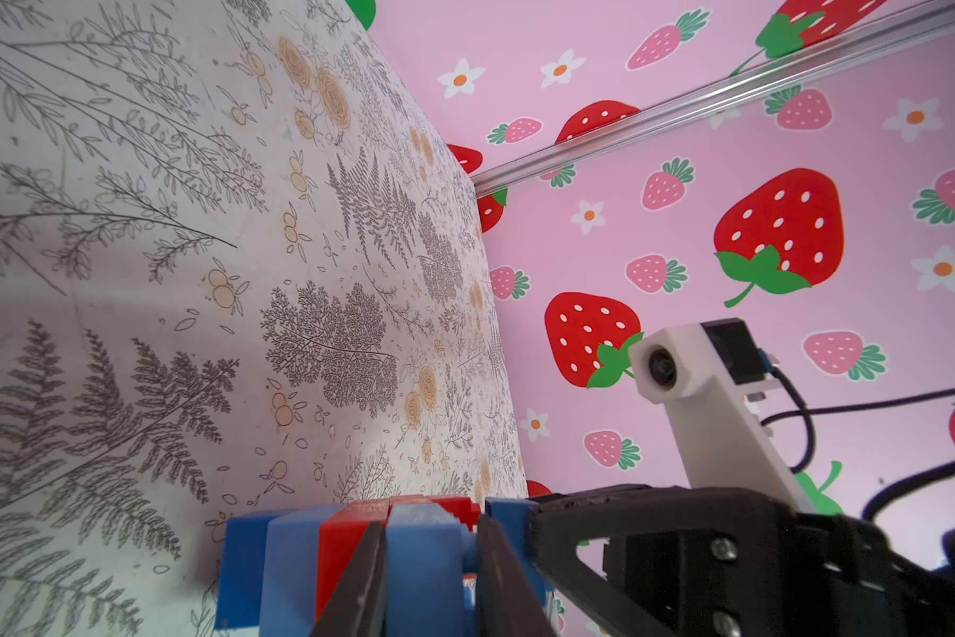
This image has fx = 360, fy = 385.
What's the horizontal offset of the blue brick at (285, 611) from the tool tip in this view?
1. left by 0.047m
2. right by 0.047m
=> 1
In the wrist cam, what up/down offset separates the end effector's pointing axis from the blue brick at (285, 611)?
1. down by 0.034m
2. up by 0.034m
=> 1
